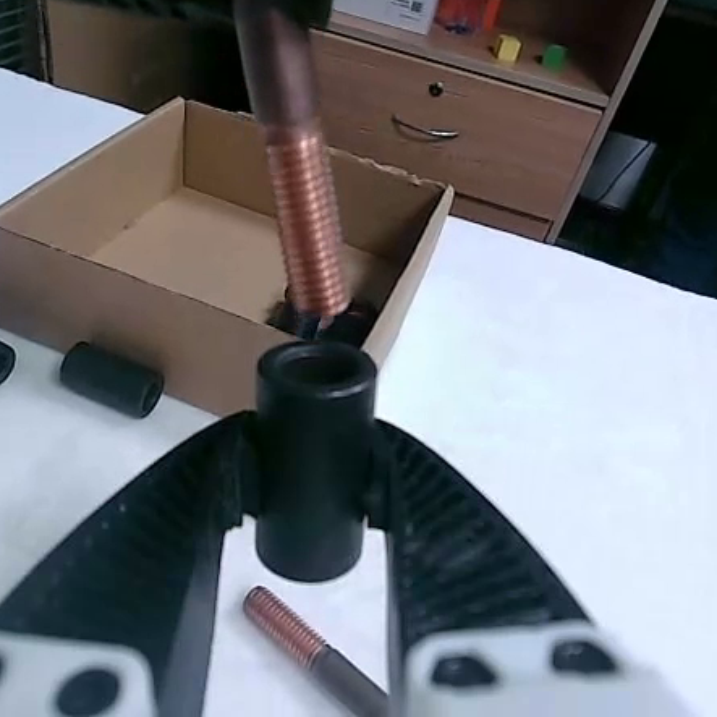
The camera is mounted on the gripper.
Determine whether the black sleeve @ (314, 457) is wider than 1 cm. Yep.
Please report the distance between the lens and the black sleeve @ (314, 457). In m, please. Roughly 0.123 m.
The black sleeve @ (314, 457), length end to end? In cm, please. Roughly 4.5 cm.
